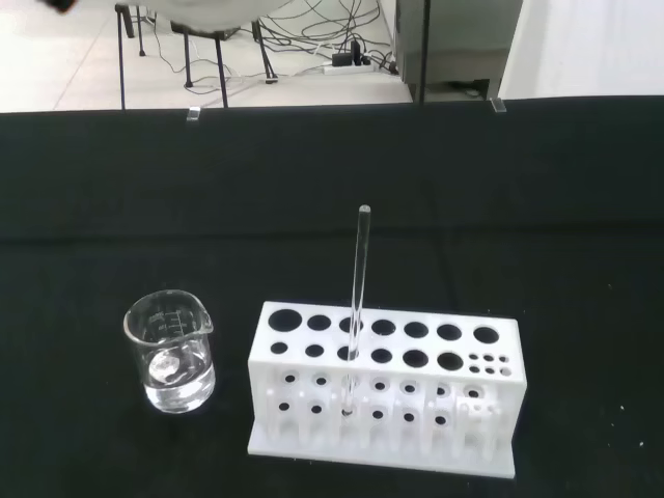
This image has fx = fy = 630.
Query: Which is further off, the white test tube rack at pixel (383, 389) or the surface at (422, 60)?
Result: the surface at (422, 60)
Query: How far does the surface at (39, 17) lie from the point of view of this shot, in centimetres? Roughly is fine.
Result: 330 cm
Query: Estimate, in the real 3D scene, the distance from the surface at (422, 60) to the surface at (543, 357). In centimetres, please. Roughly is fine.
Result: 190 cm
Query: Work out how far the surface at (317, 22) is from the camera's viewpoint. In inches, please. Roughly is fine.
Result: 129 in
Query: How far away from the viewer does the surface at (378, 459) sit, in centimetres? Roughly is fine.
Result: 55 cm
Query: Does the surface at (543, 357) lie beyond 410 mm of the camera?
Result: yep
